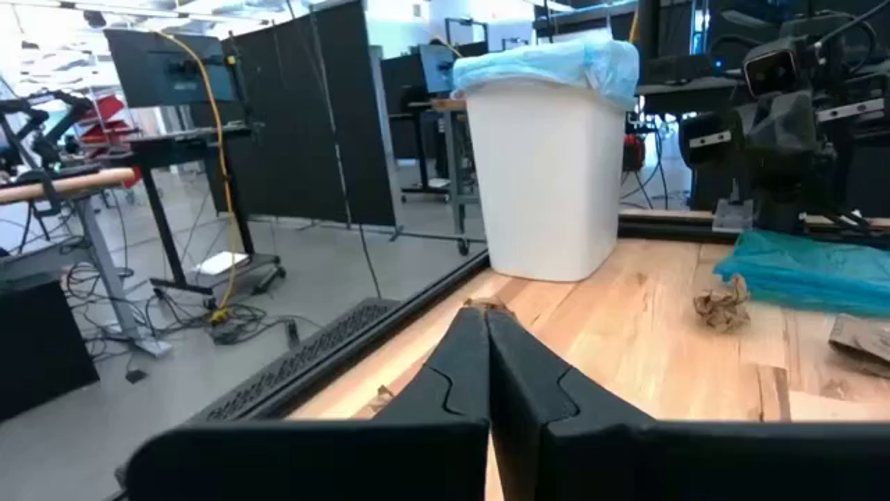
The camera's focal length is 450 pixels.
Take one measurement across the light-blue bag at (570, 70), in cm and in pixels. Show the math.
Physical span ≈ 22.9 cm
Edge pixels: (457, 62), (637, 75)
Span in the image = √((637 − 457)² + (75 − 62)²) = 180 px
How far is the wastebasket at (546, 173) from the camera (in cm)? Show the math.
Physical span ≈ 28.5 cm
Edge pixels: (546, 46), (546, 279)
Span in the image = 279 − 46 = 233 px
Distance from the camera = focal length × physical span ÷ span in the image = 450 × 28.5 ÷ 233 = 55.0 cm
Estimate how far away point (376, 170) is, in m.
3.545
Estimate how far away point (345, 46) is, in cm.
327.3
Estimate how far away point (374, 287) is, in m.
2.668
